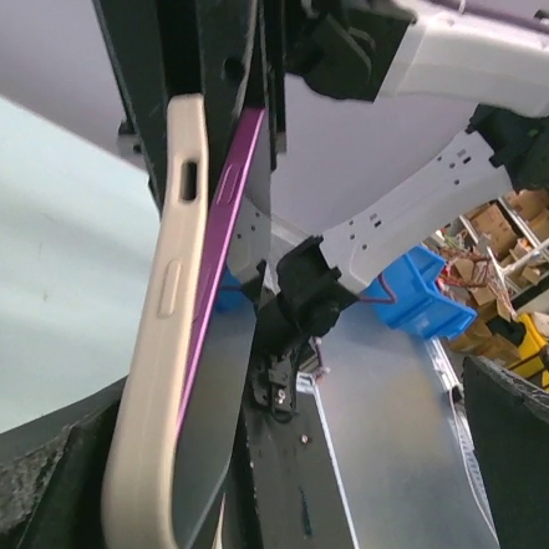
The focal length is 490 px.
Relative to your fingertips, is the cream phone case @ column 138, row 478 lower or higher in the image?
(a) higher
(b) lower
b
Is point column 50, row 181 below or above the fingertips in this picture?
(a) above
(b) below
a
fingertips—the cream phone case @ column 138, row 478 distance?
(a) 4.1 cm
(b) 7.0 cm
b
